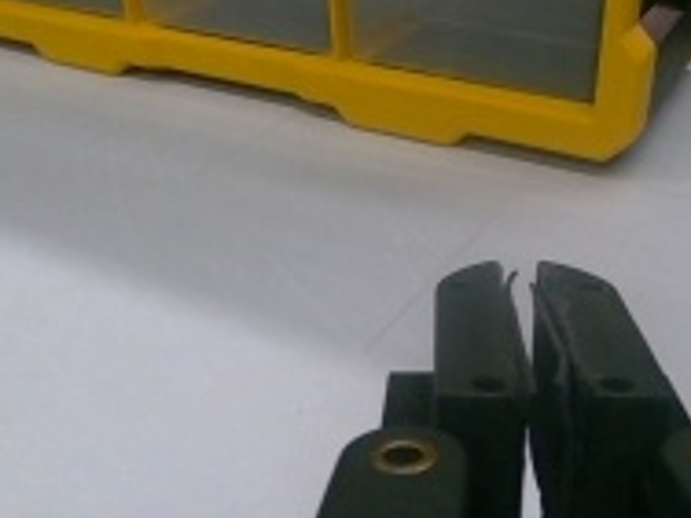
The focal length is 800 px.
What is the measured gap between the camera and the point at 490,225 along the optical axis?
28.6 centimetres

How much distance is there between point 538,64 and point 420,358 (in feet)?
0.477

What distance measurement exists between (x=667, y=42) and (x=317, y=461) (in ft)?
0.722

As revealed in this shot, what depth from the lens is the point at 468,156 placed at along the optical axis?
0.334m

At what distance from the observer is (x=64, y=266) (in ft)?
0.924

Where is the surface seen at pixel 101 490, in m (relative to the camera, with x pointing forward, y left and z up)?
(0.195, 0.057, -0.055)

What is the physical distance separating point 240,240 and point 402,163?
8.1cm

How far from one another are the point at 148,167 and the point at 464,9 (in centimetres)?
14.2

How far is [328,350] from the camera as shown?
232mm

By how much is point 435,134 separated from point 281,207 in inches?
3.06

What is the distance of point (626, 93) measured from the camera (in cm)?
28.7

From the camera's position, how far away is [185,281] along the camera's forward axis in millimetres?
268

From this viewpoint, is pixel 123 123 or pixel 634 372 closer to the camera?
pixel 634 372

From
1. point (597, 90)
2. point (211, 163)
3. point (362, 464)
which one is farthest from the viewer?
point (211, 163)

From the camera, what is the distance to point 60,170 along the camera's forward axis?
1.127 ft

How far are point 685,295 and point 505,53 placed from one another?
0.128 meters

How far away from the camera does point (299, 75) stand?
1.209ft

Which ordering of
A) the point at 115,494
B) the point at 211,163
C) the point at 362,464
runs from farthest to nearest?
1. the point at 211,163
2. the point at 115,494
3. the point at 362,464

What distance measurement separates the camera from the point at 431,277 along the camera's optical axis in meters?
0.261

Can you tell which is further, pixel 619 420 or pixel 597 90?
pixel 597 90

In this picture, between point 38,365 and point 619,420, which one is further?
point 38,365

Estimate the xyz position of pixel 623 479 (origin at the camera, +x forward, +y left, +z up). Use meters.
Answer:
(0.075, -0.027, -0.022)

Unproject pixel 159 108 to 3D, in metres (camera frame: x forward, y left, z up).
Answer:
(0.394, 0.084, 0.070)
